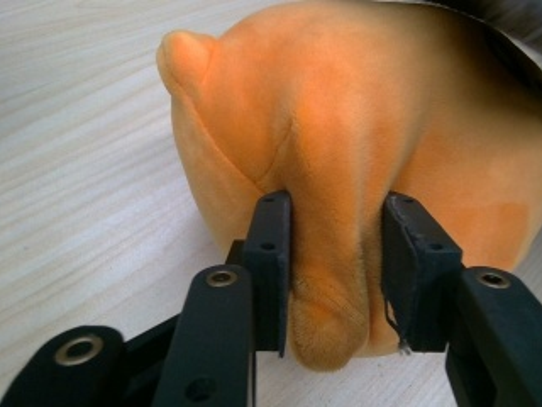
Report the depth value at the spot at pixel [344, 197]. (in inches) Its depth is about 3.6 inches.
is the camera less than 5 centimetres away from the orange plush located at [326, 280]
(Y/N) N
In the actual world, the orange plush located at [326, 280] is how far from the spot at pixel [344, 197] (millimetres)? roughly 22 millimetres
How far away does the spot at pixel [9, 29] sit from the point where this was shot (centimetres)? Somewhere near 22.5 centimetres.
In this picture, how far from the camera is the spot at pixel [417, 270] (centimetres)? The depth is 7.2 centimetres.
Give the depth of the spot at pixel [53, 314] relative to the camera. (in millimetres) Close to 153 millimetres.
